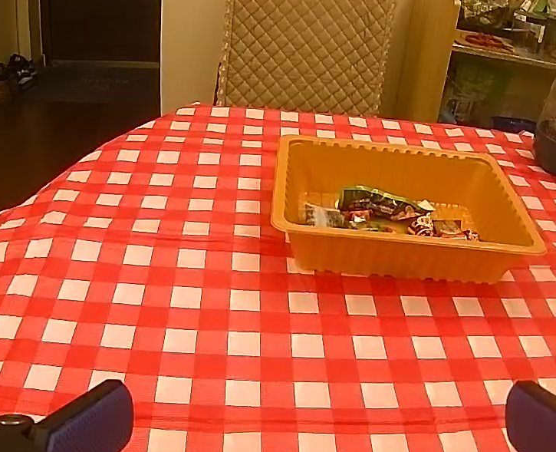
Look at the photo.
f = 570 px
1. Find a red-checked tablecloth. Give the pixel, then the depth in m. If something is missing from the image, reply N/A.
(258, 314), 0.53 m
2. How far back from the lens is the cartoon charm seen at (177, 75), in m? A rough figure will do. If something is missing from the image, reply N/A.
N/A
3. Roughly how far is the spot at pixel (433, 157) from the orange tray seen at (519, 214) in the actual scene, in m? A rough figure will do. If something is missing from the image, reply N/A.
0.15 m
